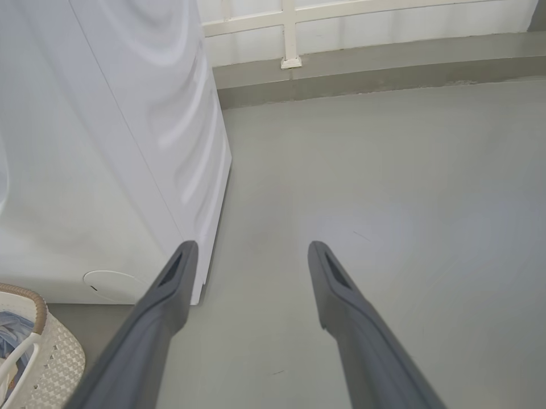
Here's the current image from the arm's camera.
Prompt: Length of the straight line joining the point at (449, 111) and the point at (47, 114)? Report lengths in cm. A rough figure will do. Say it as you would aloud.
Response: Eighty-nine centimetres.

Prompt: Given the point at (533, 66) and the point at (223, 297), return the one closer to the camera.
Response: The point at (223, 297).

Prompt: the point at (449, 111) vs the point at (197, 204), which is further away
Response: The point at (449, 111).

